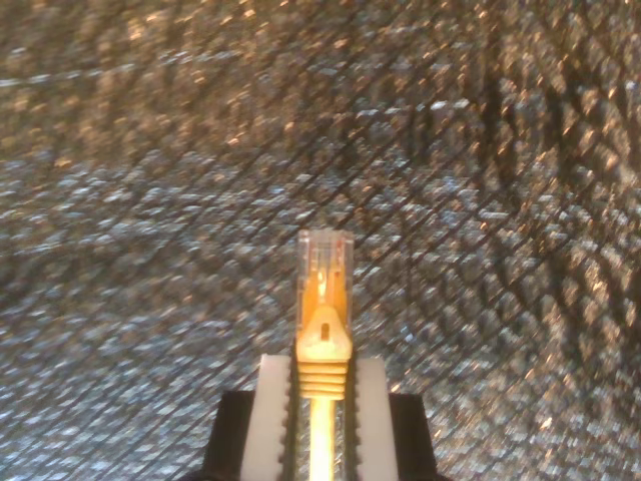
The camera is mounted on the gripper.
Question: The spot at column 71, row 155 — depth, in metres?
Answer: The depth is 0.208 metres.

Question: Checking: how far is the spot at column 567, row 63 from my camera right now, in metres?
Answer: About 0.185 metres.

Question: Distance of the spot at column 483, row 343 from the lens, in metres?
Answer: I'd say 0.208 metres.

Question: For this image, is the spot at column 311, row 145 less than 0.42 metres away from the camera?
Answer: yes

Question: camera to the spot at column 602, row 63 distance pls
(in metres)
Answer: The camera is 0.185 metres from the spot at column 602, row 63.

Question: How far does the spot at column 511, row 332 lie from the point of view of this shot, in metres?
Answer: About 0.206 metres from the camera.

